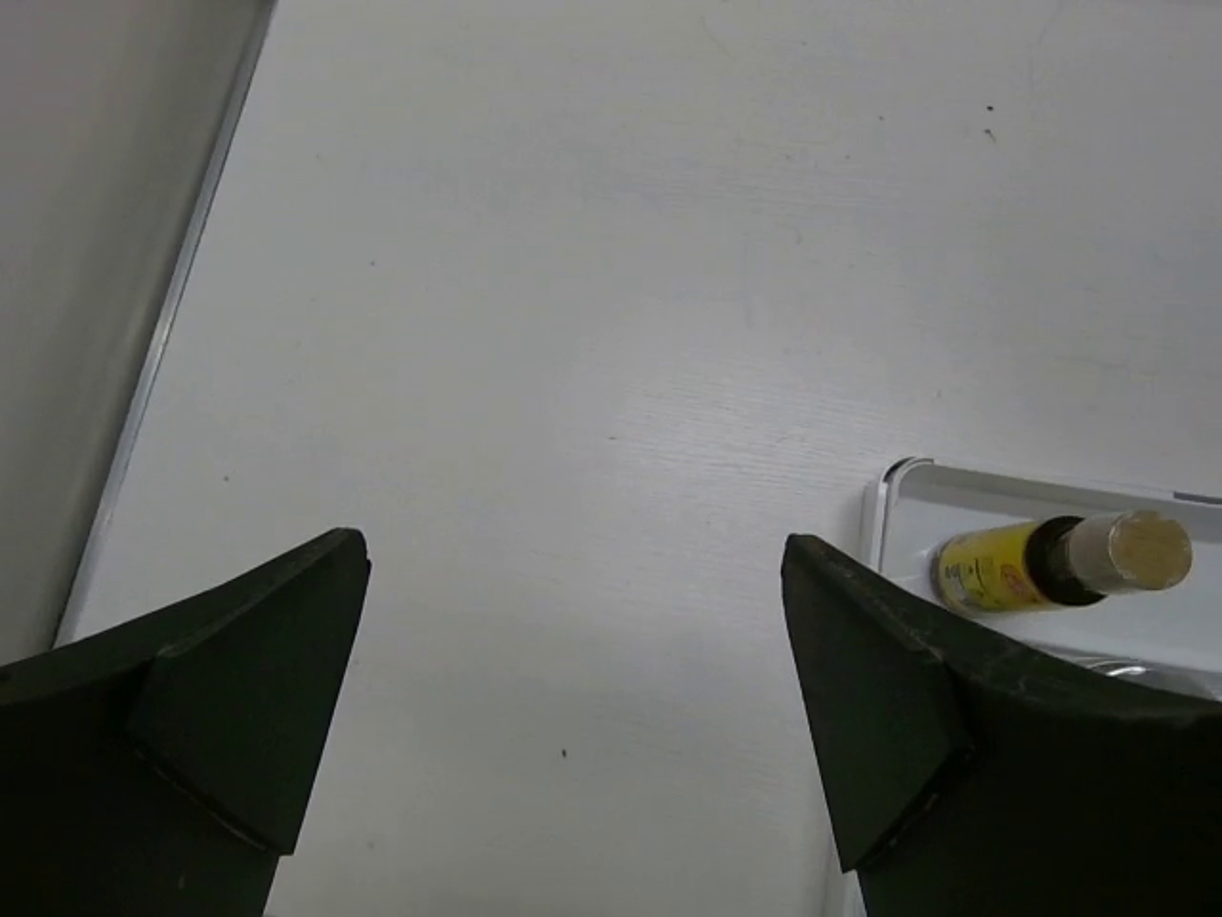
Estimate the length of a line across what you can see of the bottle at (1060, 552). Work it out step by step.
Real span ≈ 3.5 cm
Edge pixels: (1058, 516), (1065, 606)
Span in the image = √((1065 − 1058)² + (606 − 516)²) = 90 px
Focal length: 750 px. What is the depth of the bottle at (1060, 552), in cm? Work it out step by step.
Depth = focal length × real span / span in the image = 750 × 3.5 / 90 = 29.2 cm
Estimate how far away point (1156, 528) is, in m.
0.251
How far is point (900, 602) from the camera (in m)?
0.104
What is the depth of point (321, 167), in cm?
51.4
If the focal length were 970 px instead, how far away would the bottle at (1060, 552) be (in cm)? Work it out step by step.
Depth = focal length × real span / span in the image = 970 × 3.5 / 90 = 37.7 cm
